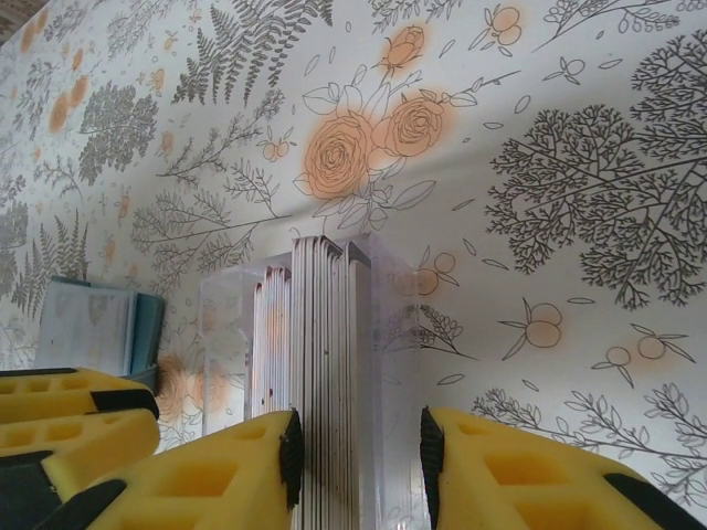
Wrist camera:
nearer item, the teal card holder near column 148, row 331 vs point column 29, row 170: the teal card holder near column 148, row 331
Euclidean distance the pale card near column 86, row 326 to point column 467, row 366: 0.269 meters
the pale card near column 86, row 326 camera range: 0.298 meters
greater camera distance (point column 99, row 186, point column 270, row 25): point column 99, row 186
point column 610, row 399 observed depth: 0.131 meters
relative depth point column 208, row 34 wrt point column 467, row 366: 0.129 meters
